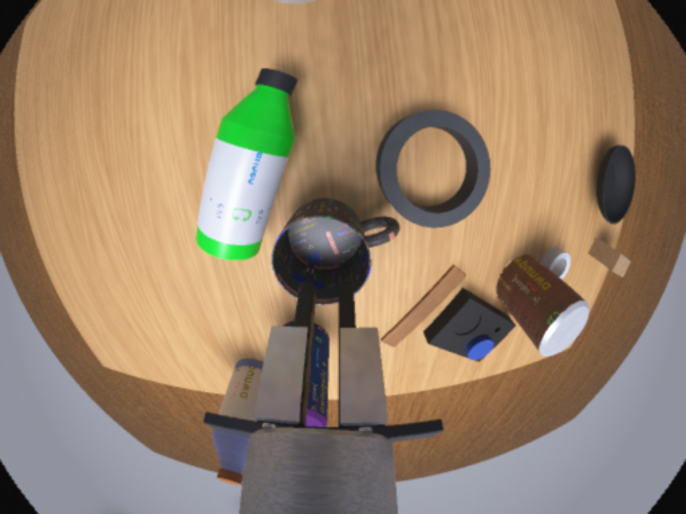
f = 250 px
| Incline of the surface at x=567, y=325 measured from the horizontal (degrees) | 1 |
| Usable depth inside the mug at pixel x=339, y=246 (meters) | 0.059 |
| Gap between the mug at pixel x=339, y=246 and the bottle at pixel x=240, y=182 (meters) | 0.015 |
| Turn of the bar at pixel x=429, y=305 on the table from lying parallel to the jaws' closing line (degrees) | 56 |
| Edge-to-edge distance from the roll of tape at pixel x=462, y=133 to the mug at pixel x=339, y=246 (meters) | 0.006 |
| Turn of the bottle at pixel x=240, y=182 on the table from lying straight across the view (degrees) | 68 |
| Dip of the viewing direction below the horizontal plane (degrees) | 63 |
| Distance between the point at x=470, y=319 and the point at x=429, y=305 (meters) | 0.059 |
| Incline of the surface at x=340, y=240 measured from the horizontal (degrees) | 0 |
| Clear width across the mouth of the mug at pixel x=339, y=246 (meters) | 0.074 |
